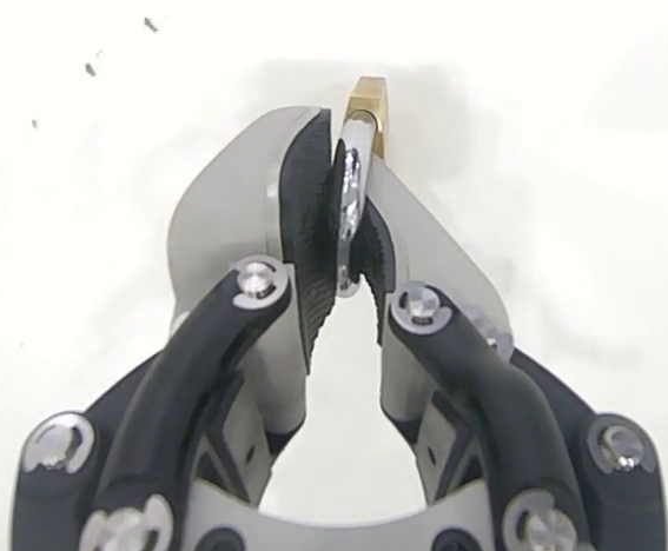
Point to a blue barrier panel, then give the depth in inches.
I don't see a blue barrier panel.
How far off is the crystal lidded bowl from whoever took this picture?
I can't find the crystal lidded bowl in this picture.
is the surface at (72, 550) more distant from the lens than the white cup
The camera can't see the white cup from here.
between the surface at (560, 201) and the brass lock which is further from camera
The surface at (560, 201) is farther.
